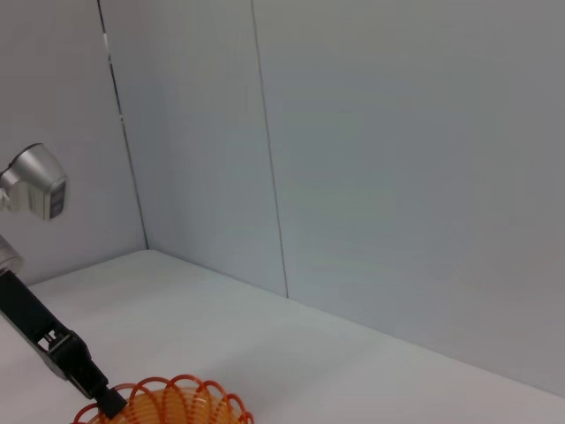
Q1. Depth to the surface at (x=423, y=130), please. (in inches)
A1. 18.7

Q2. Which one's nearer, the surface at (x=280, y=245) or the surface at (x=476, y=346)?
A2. surface at (x=476, y=346)

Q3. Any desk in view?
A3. Yep

